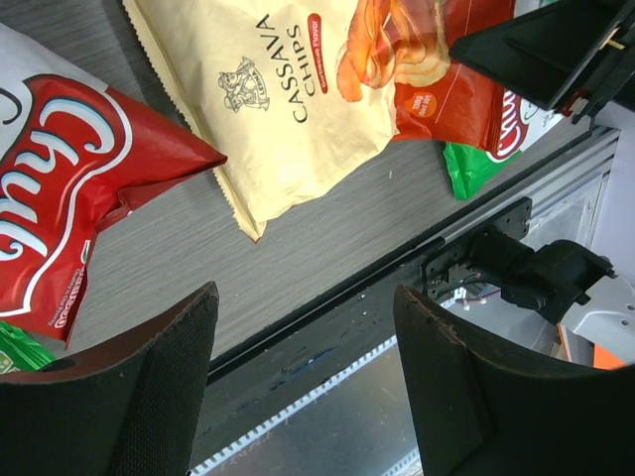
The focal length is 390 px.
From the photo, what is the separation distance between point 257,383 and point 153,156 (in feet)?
0.990

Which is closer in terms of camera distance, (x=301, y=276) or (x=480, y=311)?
(x=301, y=276)

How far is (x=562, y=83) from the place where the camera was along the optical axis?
24.6 centimetres

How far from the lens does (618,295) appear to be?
39.9 centimetres

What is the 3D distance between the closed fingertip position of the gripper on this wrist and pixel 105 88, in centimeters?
14.1

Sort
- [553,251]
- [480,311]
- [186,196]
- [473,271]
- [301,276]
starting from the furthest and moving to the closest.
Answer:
1. [480,311]
2. [473,271]
3. [553,251]
4. [301,276]
5. [186,196]

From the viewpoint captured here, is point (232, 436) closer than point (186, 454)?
No

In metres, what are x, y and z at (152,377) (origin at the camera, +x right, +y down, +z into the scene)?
(-0.036, 0.030, 0.084)

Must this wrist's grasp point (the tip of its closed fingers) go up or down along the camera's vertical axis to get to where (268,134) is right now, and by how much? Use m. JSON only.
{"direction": "up", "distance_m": 0.084}

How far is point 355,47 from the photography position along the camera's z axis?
26.1 centimetres

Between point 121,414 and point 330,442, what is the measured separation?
569mm

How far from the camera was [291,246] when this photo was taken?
0.374m

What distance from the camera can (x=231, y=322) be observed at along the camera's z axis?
0.378 metres

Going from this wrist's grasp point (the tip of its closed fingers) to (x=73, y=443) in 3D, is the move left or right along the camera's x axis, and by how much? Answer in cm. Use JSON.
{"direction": "left", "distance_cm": 3.4}

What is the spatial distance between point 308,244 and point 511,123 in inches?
9.53

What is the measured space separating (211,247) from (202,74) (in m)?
0.150

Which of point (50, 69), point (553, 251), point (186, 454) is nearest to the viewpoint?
point (186, 454)

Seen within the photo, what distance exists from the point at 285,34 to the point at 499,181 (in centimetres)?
37.4

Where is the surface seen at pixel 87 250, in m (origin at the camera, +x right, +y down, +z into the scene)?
(-0.140, 0.006, 0.234)

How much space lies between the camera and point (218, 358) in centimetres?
39.3

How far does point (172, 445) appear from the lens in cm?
9.6

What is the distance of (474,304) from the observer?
0.604 meters

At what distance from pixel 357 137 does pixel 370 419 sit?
471 mm

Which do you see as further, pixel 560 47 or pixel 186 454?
pixel 560 47

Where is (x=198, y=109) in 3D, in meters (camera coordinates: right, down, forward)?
(-0.072, -0.079, 0.234)

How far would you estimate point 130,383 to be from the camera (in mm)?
73

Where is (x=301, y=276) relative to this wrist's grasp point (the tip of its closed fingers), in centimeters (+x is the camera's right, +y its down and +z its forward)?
(-1.4, 1.8, 24.8)
